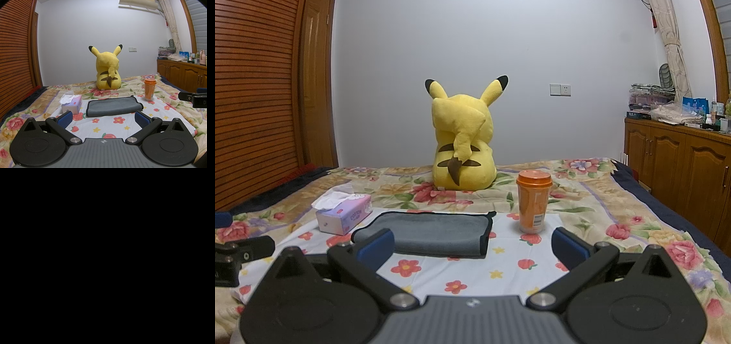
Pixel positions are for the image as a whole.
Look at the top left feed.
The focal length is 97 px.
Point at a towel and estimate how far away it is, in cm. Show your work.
Position in the image: (113, 107)
Edges: (86, 110), (141, 103)
Apparent span = sqrt((141 - 86)^2 + (110 - 103)^2) = 55 px
Real span: about 29.9 cm
Depth = focal length * real span / apparent span = 97 * 29.9 / 55 = 52.7 cm
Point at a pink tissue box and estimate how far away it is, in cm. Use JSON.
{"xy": [72, 104], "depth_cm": 48.0}
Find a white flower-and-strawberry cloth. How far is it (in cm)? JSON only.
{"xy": [116, 128], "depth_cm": 37.5}
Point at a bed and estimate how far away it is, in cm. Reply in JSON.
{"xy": [39, 98], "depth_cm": 67.7}
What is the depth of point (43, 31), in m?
1.449
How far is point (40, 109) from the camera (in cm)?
54.4
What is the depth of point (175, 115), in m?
0.387
